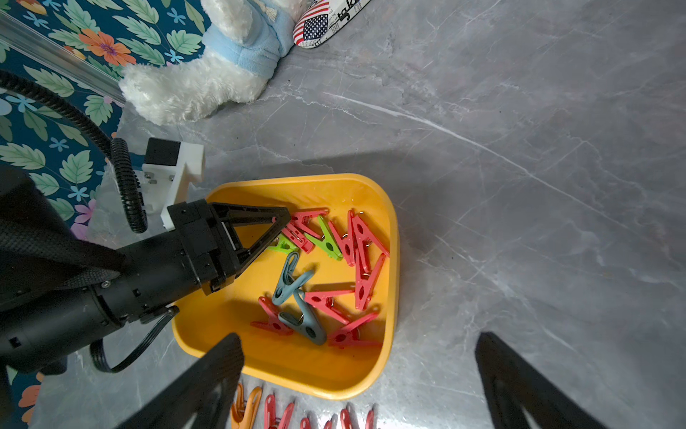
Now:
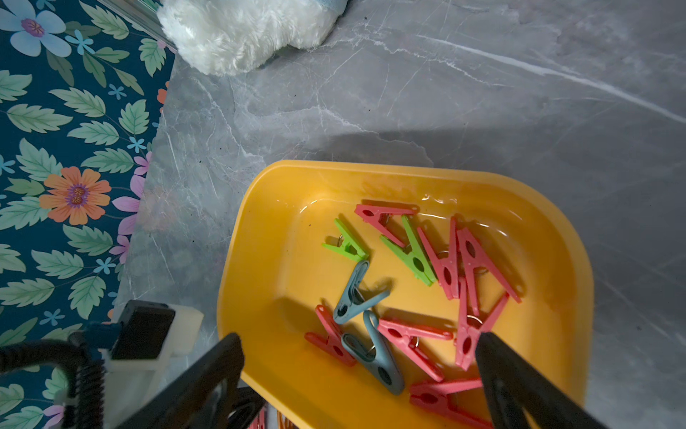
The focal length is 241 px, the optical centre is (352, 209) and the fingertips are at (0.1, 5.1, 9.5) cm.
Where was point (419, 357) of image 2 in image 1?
[334, 312]
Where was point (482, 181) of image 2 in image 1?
[358, 180]
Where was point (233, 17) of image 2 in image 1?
[182, 84]
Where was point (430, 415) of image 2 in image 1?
[343, 351]
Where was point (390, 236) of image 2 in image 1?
[310, 231]
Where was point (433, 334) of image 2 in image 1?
[341, 292]
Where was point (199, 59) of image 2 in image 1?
[154, 115]
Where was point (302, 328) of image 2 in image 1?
[248, 319]
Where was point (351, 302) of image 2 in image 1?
[285, 285]
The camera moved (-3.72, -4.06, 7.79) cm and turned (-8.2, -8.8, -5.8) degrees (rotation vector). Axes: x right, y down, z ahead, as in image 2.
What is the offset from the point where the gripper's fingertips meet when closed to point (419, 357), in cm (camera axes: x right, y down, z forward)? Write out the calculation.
Match in image 1: (334, 312)
Lens distortion: small
Corrected for the turn = (334, 312) rotated by (8.2, 8.8, 5.8) degrees = (363, 273)
Parallax in y = 273 - 357 = -84 px
Pixels from centre = 273 - 209 = 64 px
Depth = (focal length * move down - pixels from centre * move ahead) / parallax = (241 * (-4.06) - 64 * 7.79) / (-84) = (-978.46 - 498.56) / (-84) = -1477.02 / (-84) = 17.6 cm
Right of the camera: about 4.9 cm
Down from the camera: about 10.2 cm
From the fingertips = (right, down, depth) - fingertips = (4.9, 10.2, 17.6) - (0.1, 5.1, 9.5) = (4.8, 5.1, 8.1) cm
Between the fingers? no
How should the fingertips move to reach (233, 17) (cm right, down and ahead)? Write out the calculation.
Match in image 1: (182, 84)
Lens distortion: small
Corrected for the turn = (182, 84) rotated by (8.2, 8.8, 5.8) degrees = (235, 35)
Parallax in y = 35 - 17 = 18 px
Pixels from centre = 35 - 209 = -174 px
Depth = (focal length * move down - pixels from centre * move ahead) / parallax = (241 * (-4.06) - (-174) * 7.79) / 18 = (-978.46 - (-1355.46)) / 18 = 377 / 18 = 20.9 cm
Right of the camera: about -10.4 cm
Down from the camera: about -15.6 cm
From the fingertips = (right, down, depth) - fingertips = (-10.4, -15.6, 20.9) - (0.1, 5.1, 9.5) = (-10.5, -20.7, 11.4) cm
Between the fingers? no
